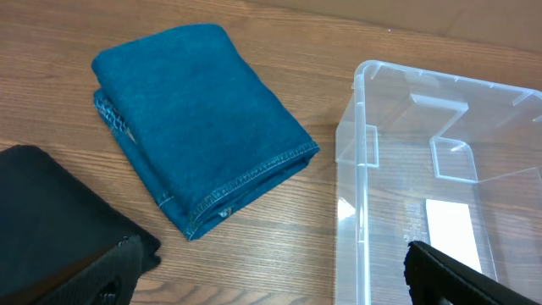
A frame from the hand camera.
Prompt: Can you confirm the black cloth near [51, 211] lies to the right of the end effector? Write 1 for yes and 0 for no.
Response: 0

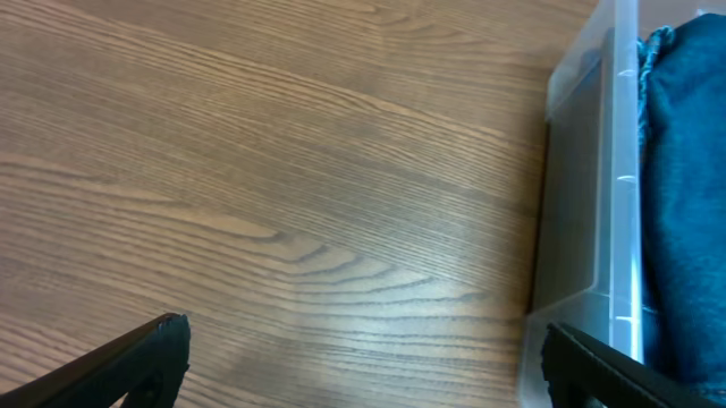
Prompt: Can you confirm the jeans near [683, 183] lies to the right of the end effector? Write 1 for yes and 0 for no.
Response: 1

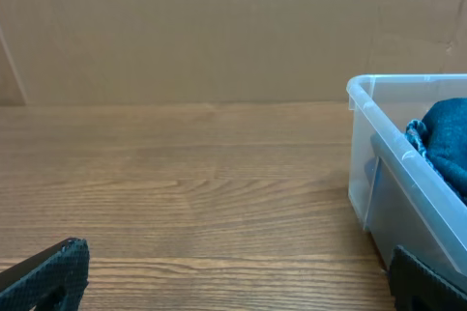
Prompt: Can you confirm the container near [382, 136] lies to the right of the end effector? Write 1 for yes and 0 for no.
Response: 1

